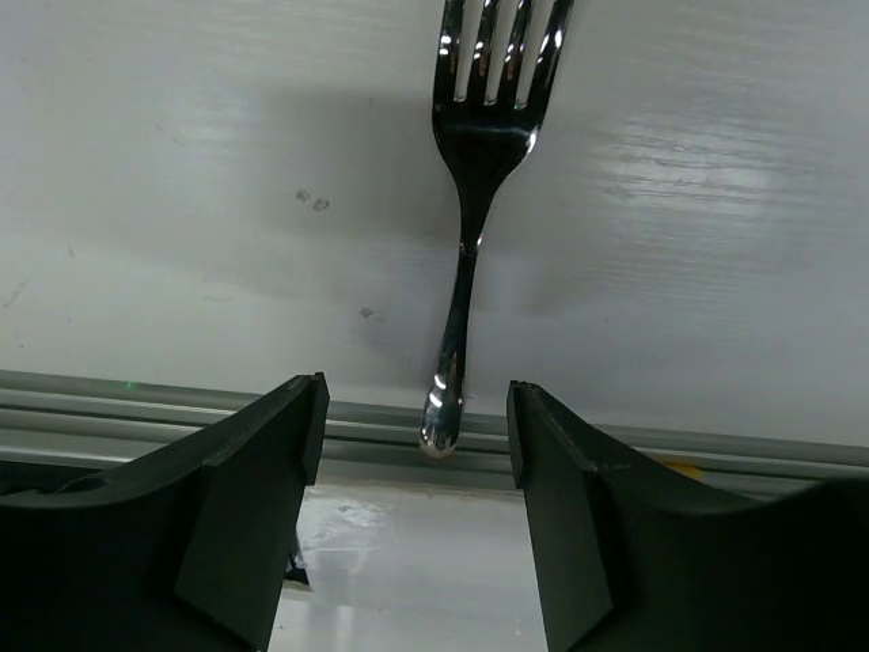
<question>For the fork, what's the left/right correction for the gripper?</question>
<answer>0.017 m to the right</answer>
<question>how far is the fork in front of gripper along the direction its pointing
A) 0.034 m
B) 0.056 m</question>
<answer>A</answer>
